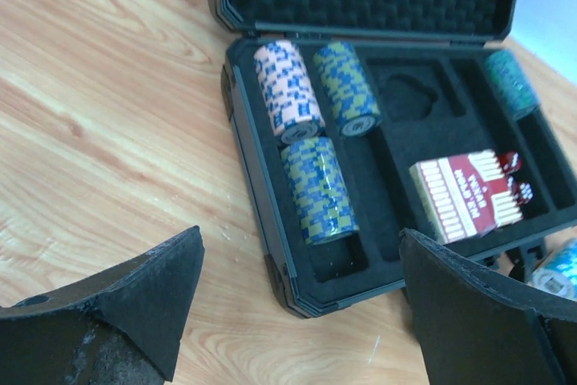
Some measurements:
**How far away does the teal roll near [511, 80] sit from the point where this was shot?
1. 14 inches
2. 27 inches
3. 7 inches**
1

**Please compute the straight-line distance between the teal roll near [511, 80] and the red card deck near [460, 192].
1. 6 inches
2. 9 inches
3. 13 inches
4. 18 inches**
1

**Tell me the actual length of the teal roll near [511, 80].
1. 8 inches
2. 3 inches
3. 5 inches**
2

